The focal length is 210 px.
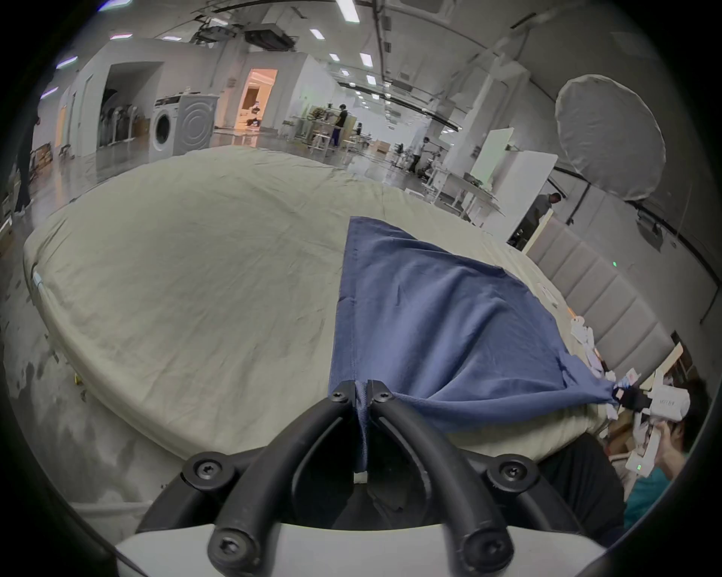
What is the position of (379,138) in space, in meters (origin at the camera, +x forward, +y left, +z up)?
(5.881, -0.595, 4.969)

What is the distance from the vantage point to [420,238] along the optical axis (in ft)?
1.755

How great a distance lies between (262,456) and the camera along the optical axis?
48 millimetres

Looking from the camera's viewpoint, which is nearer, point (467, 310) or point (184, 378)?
point (184, 378)

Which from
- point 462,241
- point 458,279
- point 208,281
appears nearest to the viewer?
point 208,281

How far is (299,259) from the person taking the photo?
29.1 cm

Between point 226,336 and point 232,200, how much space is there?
0.324m

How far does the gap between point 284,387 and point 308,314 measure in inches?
3.39

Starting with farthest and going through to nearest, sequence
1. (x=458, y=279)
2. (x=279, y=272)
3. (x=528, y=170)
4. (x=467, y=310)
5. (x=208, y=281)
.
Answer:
(x=528, y=170) > (x=458, y=279) > (x=467, y=310) > (x=279, y=272) > (x=208, y=281)

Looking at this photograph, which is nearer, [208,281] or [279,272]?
[208,281]

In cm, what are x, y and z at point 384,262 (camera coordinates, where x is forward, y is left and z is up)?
(35.3, -3.9, 4.5)

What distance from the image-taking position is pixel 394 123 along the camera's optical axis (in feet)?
18.391

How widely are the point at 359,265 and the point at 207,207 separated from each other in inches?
12.04

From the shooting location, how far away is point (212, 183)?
397 millimetres

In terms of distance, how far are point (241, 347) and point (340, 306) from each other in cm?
12.0

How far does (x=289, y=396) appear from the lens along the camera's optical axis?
0.156m

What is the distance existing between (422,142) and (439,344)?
757.8cm

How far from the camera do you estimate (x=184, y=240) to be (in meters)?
0.235

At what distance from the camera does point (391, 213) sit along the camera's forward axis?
60.3 cm

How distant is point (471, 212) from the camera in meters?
3.837

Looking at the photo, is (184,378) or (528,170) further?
(528,170)

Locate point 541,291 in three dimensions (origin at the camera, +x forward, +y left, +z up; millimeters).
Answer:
(701, -763, -8)

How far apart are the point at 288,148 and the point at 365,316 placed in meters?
4.894
